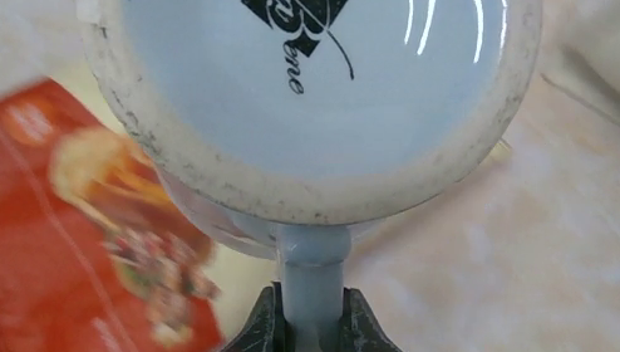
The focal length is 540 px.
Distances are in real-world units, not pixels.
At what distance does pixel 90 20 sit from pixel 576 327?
11.66 inches

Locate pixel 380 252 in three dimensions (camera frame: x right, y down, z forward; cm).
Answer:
(4.1, 4.4, 30.8)

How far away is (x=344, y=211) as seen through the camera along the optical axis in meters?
0.085

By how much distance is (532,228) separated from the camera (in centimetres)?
31.8

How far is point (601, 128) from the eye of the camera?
353mm

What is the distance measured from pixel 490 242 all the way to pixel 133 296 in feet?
0.655

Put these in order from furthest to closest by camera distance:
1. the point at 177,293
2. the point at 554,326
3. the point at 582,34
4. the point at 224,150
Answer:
the point at 582,34 > the point at 554,326 > the point at 177,293 > the point at 224,150

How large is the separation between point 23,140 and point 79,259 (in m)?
0.078

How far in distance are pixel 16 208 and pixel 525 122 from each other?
0.305 meters

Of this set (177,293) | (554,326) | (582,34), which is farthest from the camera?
(582,34)

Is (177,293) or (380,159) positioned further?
(177,293)

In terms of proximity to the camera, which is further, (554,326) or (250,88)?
(554,326)

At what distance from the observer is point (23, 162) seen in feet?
0.983

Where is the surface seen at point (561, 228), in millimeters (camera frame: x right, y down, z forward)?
(152, 31, 319)

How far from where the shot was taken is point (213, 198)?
84 mm

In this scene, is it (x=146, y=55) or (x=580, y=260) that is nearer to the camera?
(x=146, y=55)

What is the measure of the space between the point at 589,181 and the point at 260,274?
21.6cm

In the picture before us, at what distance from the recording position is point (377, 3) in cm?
8.9

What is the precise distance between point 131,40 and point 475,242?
267 mm

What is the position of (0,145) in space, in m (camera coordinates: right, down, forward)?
(-0.167, -0.016, 0.302)

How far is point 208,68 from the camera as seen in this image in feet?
0.281

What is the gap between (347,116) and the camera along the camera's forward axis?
3.41 inches

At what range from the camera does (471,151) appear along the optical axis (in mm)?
88
